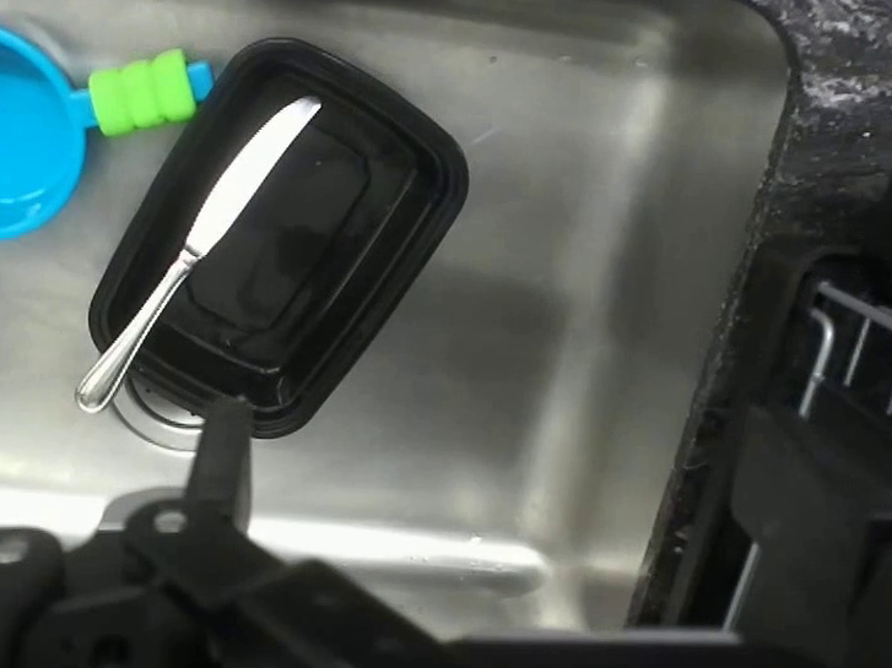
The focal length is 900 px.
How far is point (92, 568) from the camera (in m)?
0.113
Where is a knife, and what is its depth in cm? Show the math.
Location: (244, 175)
Edge pixels: (80, 407), (301, 97)
Size in pixels = √((301 - 80)² + (407 - 97)²) = 381 px
Physical size ≈ 22.9 cm
Distance from the camera = focal length · physical size / size in pixels = 900 · 22.9 / 381 = 54.1 cm
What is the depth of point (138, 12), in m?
0.500
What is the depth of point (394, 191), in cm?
54.7
